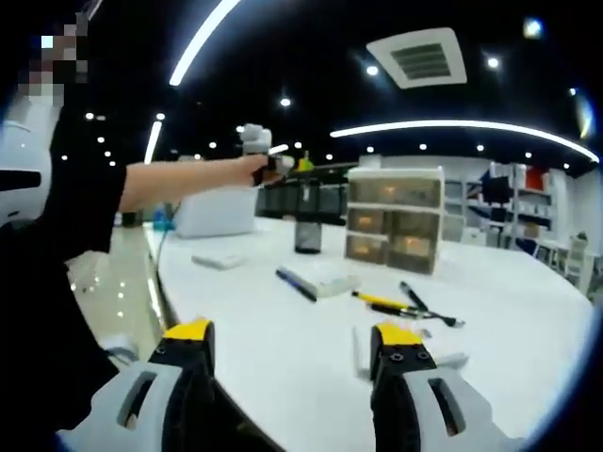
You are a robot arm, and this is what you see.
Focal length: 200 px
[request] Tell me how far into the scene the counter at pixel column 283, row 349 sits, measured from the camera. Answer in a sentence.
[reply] It's about 16.8 centimeters away.
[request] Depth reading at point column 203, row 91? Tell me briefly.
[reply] Around 244.4 centimeters.
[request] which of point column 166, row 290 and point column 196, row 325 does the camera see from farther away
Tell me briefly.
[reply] Point column 166, row 290, I'd say.
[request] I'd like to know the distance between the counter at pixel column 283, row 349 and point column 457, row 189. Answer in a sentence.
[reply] I'd say 530.7 centimeters.
